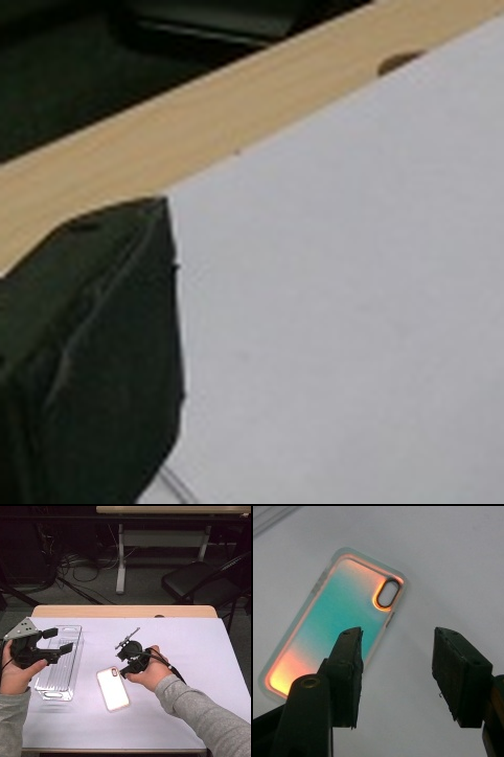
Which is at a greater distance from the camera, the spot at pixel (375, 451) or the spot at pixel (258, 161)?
the spot at pixel (258, 161)

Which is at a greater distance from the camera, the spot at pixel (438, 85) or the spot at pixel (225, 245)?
the spot at pixel (438, 85)

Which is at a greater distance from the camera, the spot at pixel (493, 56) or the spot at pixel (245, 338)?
the spot at pixel (493, 56)

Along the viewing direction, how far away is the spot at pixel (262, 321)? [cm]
~38.5 centimeters

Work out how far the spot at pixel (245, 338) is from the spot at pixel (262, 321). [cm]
~1.1 centimeters

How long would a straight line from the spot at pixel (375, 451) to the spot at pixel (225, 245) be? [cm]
~13.2 centimeters

